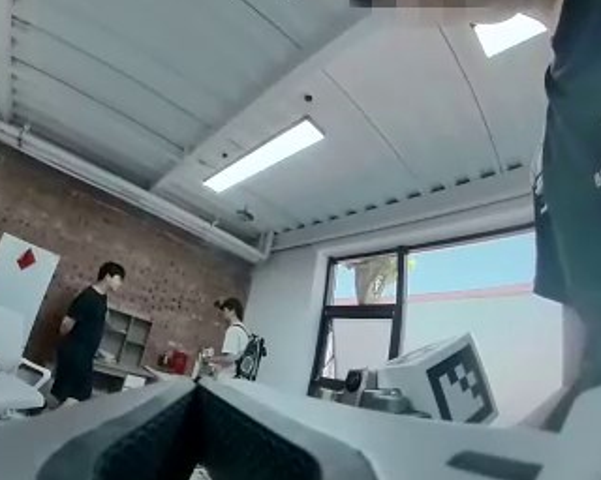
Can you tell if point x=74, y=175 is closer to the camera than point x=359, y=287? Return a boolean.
True
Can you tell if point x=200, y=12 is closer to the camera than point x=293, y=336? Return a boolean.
True
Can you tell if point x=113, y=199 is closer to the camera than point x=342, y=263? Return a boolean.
True
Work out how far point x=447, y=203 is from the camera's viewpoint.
2.76 m
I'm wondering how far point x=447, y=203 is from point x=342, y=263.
1.44 m
